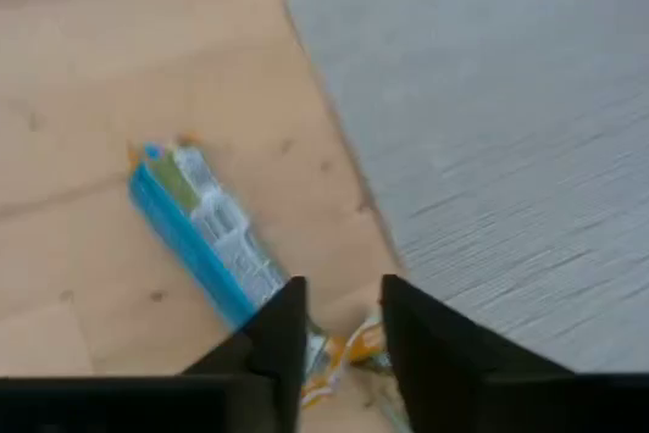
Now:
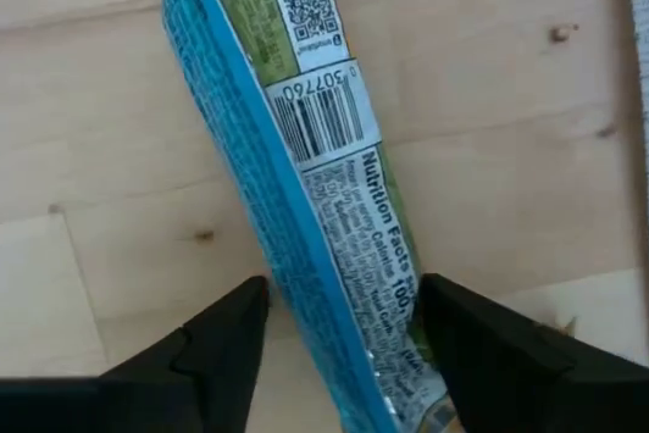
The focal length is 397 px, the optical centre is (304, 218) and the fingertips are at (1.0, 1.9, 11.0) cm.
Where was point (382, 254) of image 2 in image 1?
[265, 278]
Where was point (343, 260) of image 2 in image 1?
[246, 286]
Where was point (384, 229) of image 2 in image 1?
[263, 266]
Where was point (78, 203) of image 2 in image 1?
[79, 289]
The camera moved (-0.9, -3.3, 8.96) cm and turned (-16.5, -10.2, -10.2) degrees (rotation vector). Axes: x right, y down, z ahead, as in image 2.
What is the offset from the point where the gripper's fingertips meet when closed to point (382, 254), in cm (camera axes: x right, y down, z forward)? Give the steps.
In image 1: (265, 278)
Lens distortion: small
Corrected for the turn = (265, 278) rotated by (16.5, 10.2, 10.2) degrees = (336, 162)
Parallax in y = 162 - 254 = -92 px
Pixels from centre = 162 - 218 = -56 px
Depth = (focal length * move down - pixels from centre * move ahead) / parallax = (397 * (-3.3) - (-56) * 8.96) / (-92) = (-1310.1 - (-501.76)) / (-92) = -808.34 / (-92) = 8.8 cm
Right of the camera = (x - centre x) * depth / focal length = (382 - 304) * 8.8 / 397 = 1.7 cm
Down from the camera = (y - centre y) * depth / focal length = (254 - 218) * 8.8 / 397 = 0.8 cm
From the fingertips = (right, down, depth) - fingertips = (1.7, 0.8, 8.8) - (1.0, 1.9, 11.0) = (0.7, -1.1, -2.2) cm
Between the fingers? maybe
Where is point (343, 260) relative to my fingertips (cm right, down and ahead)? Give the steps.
In image 1: (246, 286)
Lens distortion: small
Corrected for the turn = (246, 286) rotated by (16.5, 10.2, 10.2) degrees = (317, 166)
Parallax in y = 166 - 260 = -94 px
Pixels from centre = 166 - 218 = -52 px
Depth = (focal length * move down - pixels from centre * move ahead) / parallax = (397 * (-3.3) - (-52) * 8.96) / (-94) = (-1310.1 - (-465.92)) / (-94) = -844.18 / (-94) = 9.0 cm
Right of the camera = (x - centre x) * depth / focal length = (343 - 304) * 9.0 / 397 = 0.9 cm
Down from the camera = (y - centre y) * depth / focal length = (260 - 218) * 9.0 / 397 = 1.0 cm
From the fingertips = (right, down, depth) - fingertips = (0.9, 1.0, 9.0) - (1.0, 1.9, 11.0) = (-0.1, -0.9, -2.0) cm
Between the fingers? maybe
